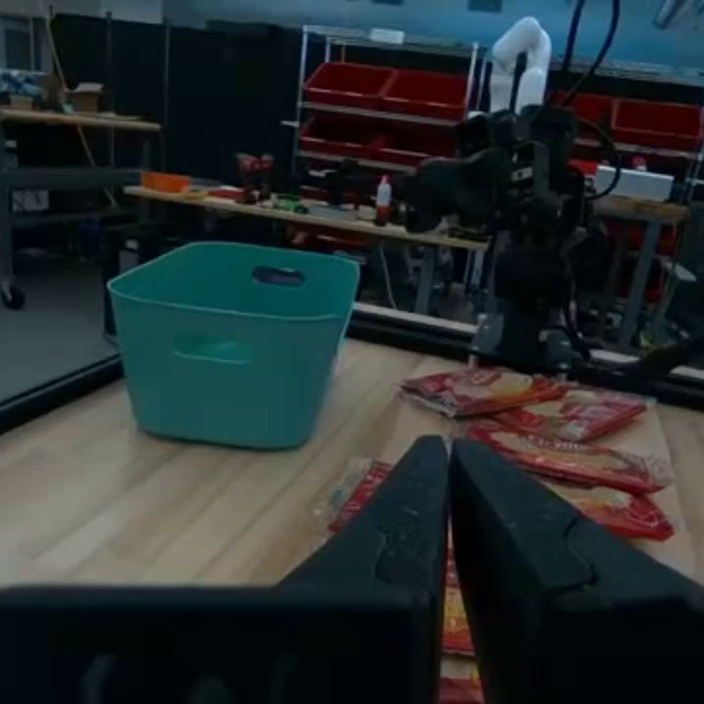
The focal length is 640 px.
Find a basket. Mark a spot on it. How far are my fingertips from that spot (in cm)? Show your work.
Where the fingertips would meet: at (455, 468), depth ~ 11.0 cm
Basket: at (221, 374), depth ~ 48.8 cm
Ahead = object depth - fingertip depth = 48.8 - 11.0 = 37.8 cm
Right of the fingertips ~ -14.5 cm
Down from the fingertips ~ -0.6 cm
Straight-line distance = sqrt(ahead**2 + right**2 + down**2) = sqrt(37.8**2 + (-14.5)**2 + (-0.6)**2) = 40.5 cm
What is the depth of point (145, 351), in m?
0.492
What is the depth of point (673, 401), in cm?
75.0
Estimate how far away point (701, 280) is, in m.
3.266
